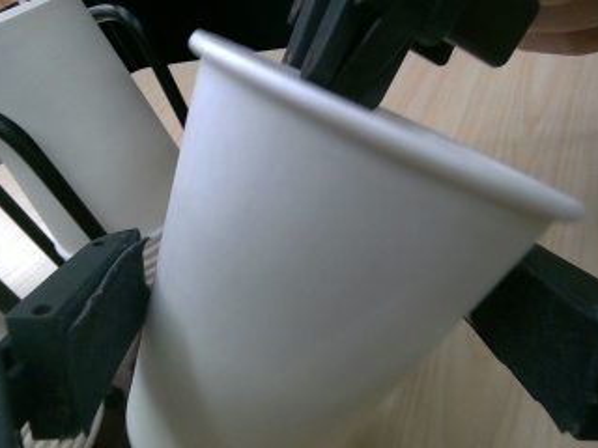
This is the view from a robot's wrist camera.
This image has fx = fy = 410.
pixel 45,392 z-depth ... 5.8 centimetres.
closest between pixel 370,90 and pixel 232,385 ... Pixel 232,385.
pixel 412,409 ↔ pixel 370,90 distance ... 11.3 centimetres.
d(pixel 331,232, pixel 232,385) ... 3.5 centimetres.
